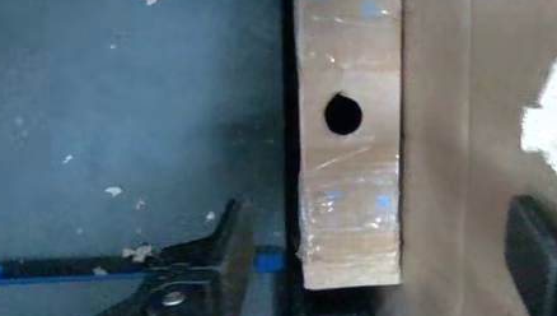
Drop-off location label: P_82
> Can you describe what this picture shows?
A long, tape-covered cardboard-colored piece with a round black hole lies between a scuffed blue-grey surface and a brown cardboard-like surface, with dark gripper fingers at the lower edges.
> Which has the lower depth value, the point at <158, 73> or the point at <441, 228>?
The point at <441, 228>
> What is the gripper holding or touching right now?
Nothing that can be seen
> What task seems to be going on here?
The gripper seems to be reaching toward the taped cardboard-colored piece, perhaps to pick it up.
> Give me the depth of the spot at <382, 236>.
Approximately 259 mm
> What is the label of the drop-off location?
P_82
